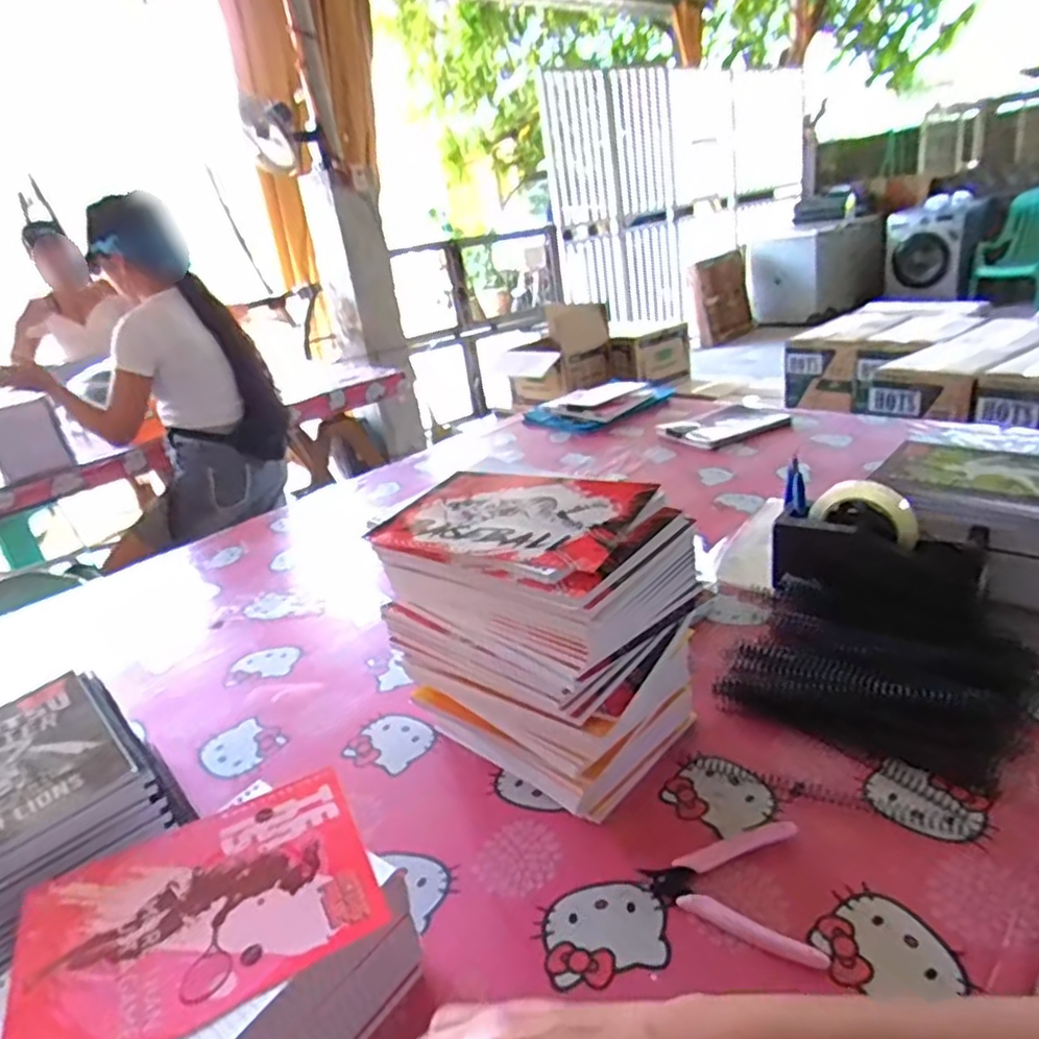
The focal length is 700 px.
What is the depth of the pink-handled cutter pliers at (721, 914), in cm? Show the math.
Edges: (642, 872), (796, 833)
Actual size parallel to the image plane: about 11.1 cm
Size in the image = sqrt((796 - 642)^2 + (872 - 833)^2) = 159 px
Depth = focal length * actual size / size in the image = 700 * 11.1 / 159 = 48.9 cm
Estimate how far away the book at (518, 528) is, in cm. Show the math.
Edges: (382, 523), (652, 538)
Actual size parallel to the image plane: about 21.4 cm
Size in the image = sqrt((652 - 382)^2 + (538 - 523)^2) = 270 px
Depth = focal length * actual size / size in the image = 700 * 21.4 / 270 = 55.5 cm
